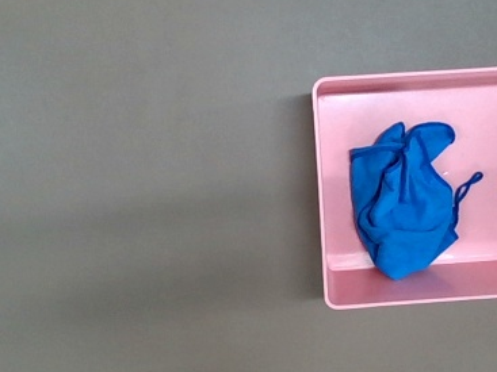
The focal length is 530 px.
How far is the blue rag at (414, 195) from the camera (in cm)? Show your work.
True span: about 15.1 cm
Edge pixels: (379, 138), (446, 248)
Apparent span = sqrt((446 - 379)^2 + (248 - 138)^2) = 129 px
Depth = focal length * true span / apparent span = 530 * 15.1 / 129 = 62.0 cm
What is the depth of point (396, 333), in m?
0.660
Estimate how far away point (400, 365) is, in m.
0.668
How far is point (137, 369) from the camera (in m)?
0.671
